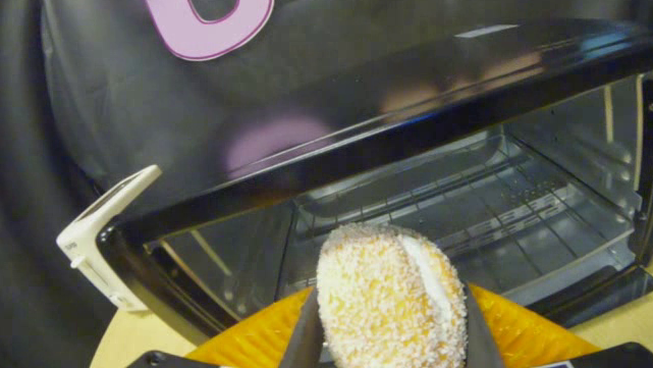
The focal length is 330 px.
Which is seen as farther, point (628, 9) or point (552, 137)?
point (628, 9)

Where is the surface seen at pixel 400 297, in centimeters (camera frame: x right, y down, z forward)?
(2.4, 4.6, 10.9)

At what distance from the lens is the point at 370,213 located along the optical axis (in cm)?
31.7

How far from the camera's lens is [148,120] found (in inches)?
24.40

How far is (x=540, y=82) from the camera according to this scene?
0.275ft

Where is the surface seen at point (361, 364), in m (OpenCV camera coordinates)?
(0.008, 0.071, 0.099)

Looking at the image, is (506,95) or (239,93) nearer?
(506,95)

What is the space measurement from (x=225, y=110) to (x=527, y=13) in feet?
1.995

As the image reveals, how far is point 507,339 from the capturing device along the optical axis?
8.4 cm

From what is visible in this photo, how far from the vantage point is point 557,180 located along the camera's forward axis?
0.225 meters

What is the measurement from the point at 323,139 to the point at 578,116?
0.186 m

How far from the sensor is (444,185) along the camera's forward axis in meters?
0.306

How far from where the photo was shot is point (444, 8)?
0.473 metres

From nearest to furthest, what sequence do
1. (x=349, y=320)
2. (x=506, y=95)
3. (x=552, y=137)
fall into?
(x=506, y=95)
(x=349, y=320)
(x=552, y=137)

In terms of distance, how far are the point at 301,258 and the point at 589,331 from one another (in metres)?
0.227

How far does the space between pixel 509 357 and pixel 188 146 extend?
67.9 cm

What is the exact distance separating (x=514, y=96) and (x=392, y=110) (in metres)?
0.040

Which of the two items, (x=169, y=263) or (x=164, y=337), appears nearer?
(x=169, y=263)

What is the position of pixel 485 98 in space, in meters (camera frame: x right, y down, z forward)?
(0.046, -0.029, 0.087)

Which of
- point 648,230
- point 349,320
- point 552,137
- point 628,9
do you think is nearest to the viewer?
point 349,320

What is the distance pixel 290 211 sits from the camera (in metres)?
0.304

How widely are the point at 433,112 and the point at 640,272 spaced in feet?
0.670

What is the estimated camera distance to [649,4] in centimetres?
38.1
